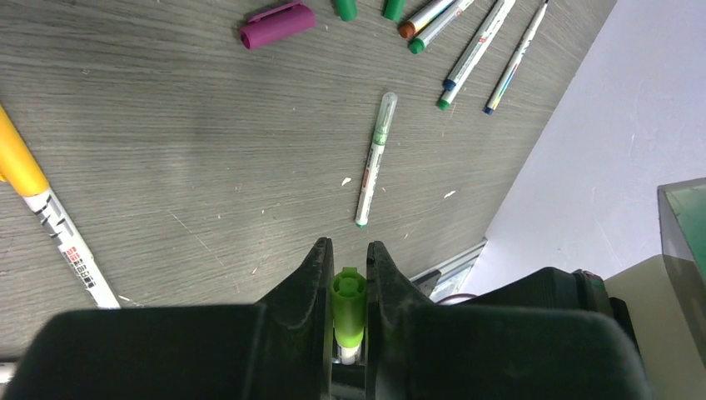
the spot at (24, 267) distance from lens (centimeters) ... 16.9
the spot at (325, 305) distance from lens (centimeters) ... 9.5
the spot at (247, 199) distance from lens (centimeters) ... 24.6
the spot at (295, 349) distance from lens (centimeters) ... 5.2
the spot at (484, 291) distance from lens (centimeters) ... 81.7
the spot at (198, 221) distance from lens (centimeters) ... 22.6
